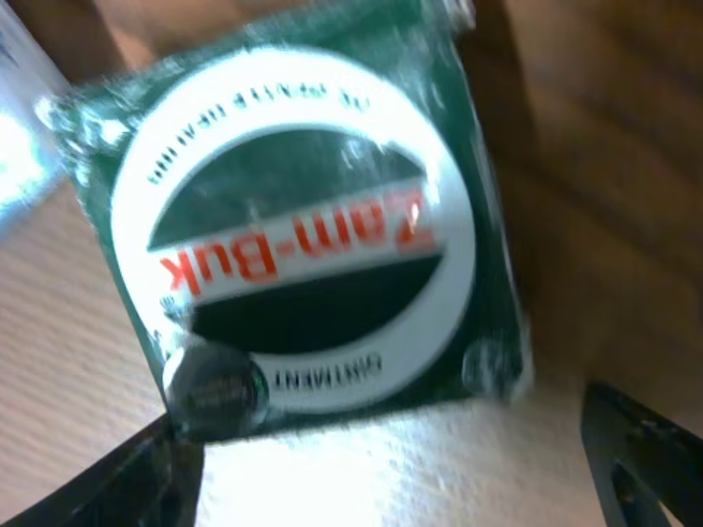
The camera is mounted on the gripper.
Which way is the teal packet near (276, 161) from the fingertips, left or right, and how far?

left 1.4cm

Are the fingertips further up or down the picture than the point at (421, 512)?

up

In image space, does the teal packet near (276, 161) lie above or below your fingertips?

above

